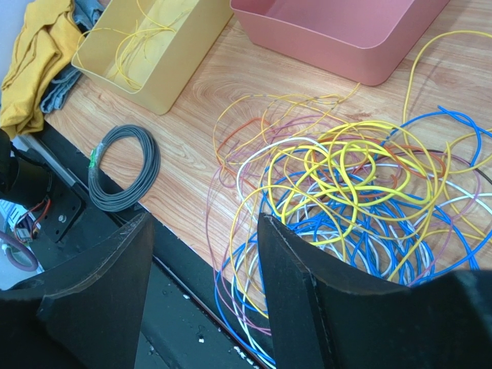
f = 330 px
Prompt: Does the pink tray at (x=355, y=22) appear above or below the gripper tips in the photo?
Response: Above.

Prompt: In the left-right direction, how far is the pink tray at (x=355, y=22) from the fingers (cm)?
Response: 16.1 centimetres to the right.

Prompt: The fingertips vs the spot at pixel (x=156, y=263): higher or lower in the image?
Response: Higher.

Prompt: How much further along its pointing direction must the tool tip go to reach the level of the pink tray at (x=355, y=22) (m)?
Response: About 0.274 metres.

